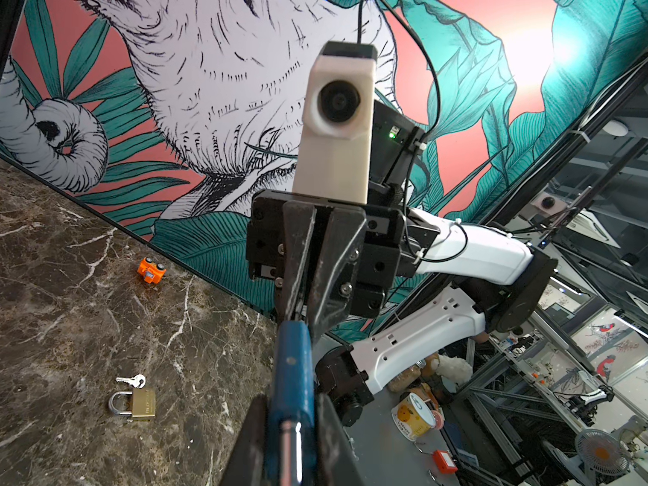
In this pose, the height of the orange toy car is 29 mm.
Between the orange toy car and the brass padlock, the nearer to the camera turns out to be the brass padlock.
